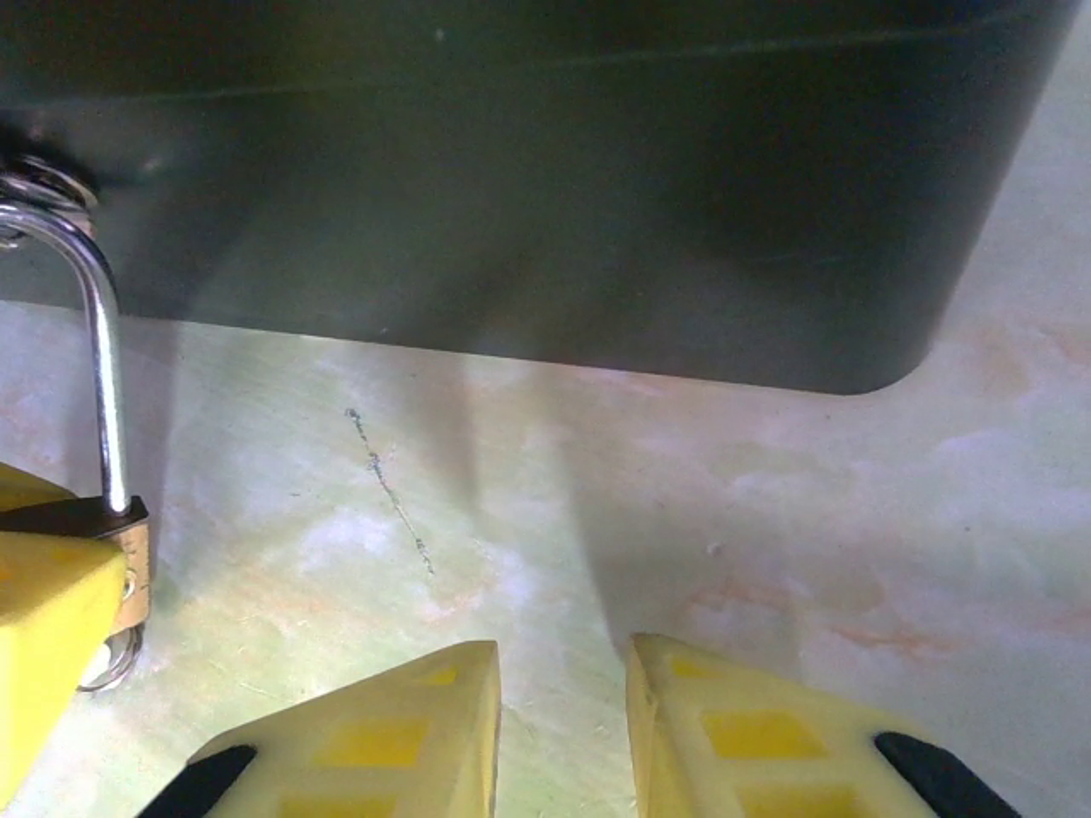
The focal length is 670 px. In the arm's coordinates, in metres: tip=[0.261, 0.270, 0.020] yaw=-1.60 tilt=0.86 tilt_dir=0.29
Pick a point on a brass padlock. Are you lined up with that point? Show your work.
Brass padlock: at (46, 203)
Spot straight below the gripper: (584, 669)
Offset right in the picture ≈ -0.053 m
Offset up in the picture ≈ 0.058 m
Picture right, in the arm's axes = (cos(yaw), sin(yaw)) = (cos(-1.60), sin(-1.60)) = (-0.029, -1.000)
Picture up, in the arm's axes = (-sin(yaw), cos(yaw)) = (1.000, -0.029)
Move = offset right × picture right + offset up × picture up = -0.053 × (-0.029, -1.000) + 0.058 × (1.000, -0.029) = (0.060, 0.051) m
Target = tip + move = (0.261, 0.270) + (0.060, 0.051) = (0.321, 0.321) m
Length of the move = √(0.060² + 0.051²) = 0.079 m
Lined up (within 0.02 m)? 0.079 ≥ 0.02, so no
